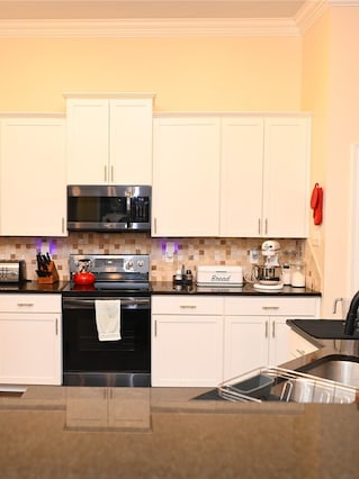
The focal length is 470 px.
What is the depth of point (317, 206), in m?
3.831
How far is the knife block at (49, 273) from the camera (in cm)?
426.6
